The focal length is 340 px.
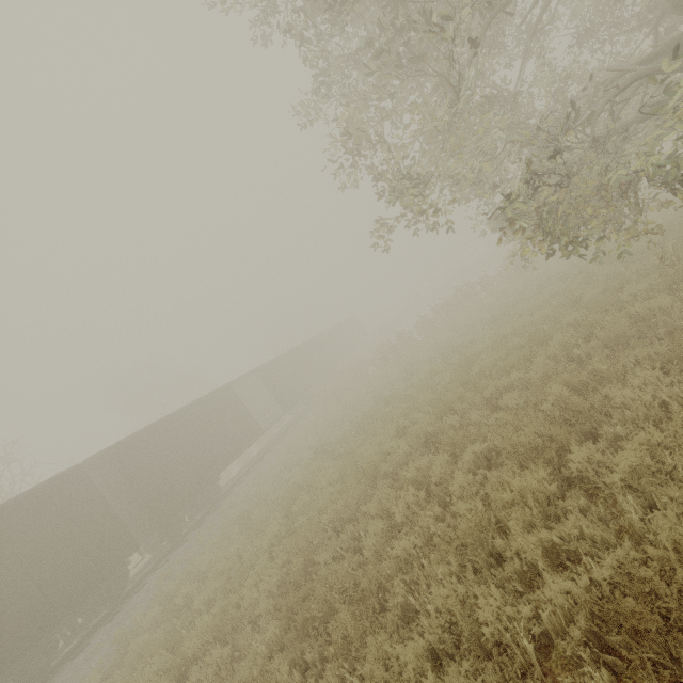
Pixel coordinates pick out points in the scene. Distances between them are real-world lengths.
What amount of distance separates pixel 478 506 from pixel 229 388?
1755cm

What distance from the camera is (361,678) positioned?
149 inches

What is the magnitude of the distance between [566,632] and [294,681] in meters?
3.50

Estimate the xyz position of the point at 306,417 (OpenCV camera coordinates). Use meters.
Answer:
(-2.39, 5.25, 23.50)

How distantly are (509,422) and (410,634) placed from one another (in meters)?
3.50

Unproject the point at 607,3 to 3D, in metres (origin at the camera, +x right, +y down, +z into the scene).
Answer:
(7.64, -9.70, 9.80)

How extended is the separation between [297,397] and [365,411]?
12.2 m

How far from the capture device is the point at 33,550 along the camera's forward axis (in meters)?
9.98

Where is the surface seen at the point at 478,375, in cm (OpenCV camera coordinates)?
(381, 93, 948)

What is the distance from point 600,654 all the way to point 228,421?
17959 mm

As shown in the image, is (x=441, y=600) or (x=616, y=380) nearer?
(x=441, y=600)

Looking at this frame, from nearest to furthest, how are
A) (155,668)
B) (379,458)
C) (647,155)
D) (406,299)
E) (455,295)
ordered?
(647,155) < (155,668) < (379,458) < (455,295) < (406,299)

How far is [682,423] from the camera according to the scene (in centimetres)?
380

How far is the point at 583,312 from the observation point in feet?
26.7

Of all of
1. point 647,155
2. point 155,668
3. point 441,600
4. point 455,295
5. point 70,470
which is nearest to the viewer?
point 441,600

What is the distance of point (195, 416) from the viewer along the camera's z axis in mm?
17156

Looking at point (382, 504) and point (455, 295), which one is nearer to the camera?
point (382, 504)

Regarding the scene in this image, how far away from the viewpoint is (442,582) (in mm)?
4168

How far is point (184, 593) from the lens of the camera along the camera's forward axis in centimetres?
887

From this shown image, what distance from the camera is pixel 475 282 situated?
22.4 metres

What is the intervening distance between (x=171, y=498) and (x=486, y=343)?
13.8 meters

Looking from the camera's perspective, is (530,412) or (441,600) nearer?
(441,600)
